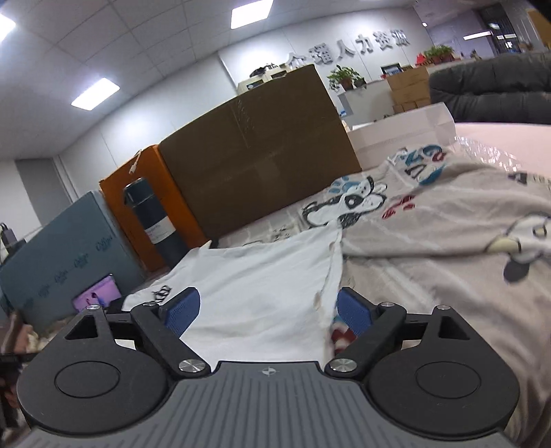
which of the white T-shirt at (261, 286) and the spot at (255, 158) does the camera see from farther away
=> the spot at (255, 158)
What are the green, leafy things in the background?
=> Potted plants
The point at (450, 89) and the point at (258, 406): distance?
=> 194.9 centimetres
Can you tell if the printed bed cover at (430, 241) is more than 30 centimetres away from the camera?
=> nope
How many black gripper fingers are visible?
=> Two
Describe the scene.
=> A tilted indoor view shows a white cloth spread on a bed-like surface with a black-and-white patterned cover, in front of a tall brown panel. Black gripper fingers reach in from the bottom. Behind are ceiling lights, green plants and various furnishings in a large room.
